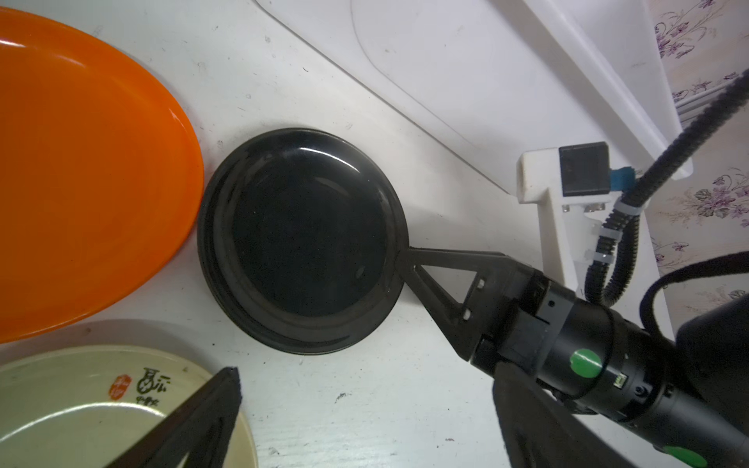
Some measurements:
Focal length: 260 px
If the end effector wanted to touch the cream plate at 84,398, how should it shift along each of its own axes? Use m.
=> Left: 0.13 m; down: 0.03 m; forward: 0.01 m.
What left/right and up/down correction puts the orange plate at 102,166 dead ahead of the jaws? Use m.
=> Left: 0.14 m; up: 0.05 m.
you're the gripper. is the black plate at 302,234 less than 0.2 m from your fingertips? Return a boolean.
=> True
Forward distance along the tool axis, fingertips to the orange plate at 102,166? Use m.
=> Approximately 0.08 m.
